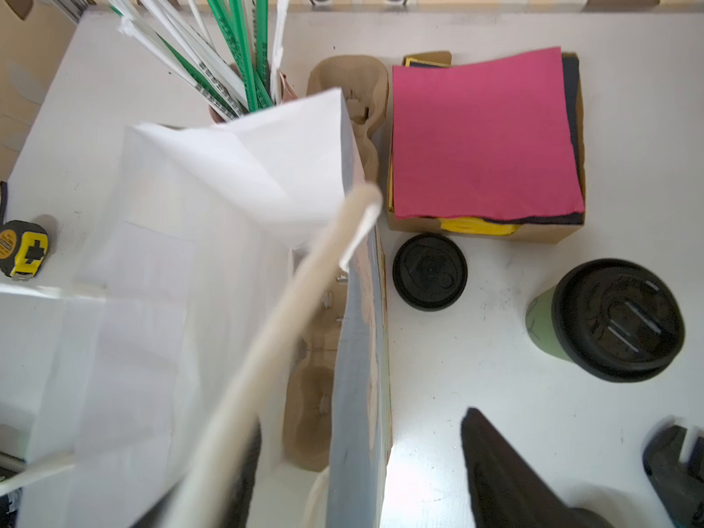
distance from the spot at pixel <622, 356> to the spot at pixel <530, 374>? Give it in millimeters.

125 millimeters

Is the spot at pixel <96, 184> less than 860 millimeters out from the lens? True or false?

true

Of the spot at pixel <133, 69> and the spot at pixel <283, 164>, which is a longer way from the camera?

the spot at pixel <133, 69>

Determine the distance from the spot at pixel <667, 320> to the spot at pixel <369, 113>. Give it in millimeters.

354 millimeters

What's the distance between the spot at pixel <133, 69> and the spot at pixel <283, 164>? Give it in millimeters.

579 millimeters

Which of the spot at pixel <369, 113> and the spot at pixel <667, 320> is at the front, depth-wise?

the spot at pixel <667, 320>

Guess how far the spot at pixel <530, 374> is from the lens. Give it in millimeters.

326 millimeters

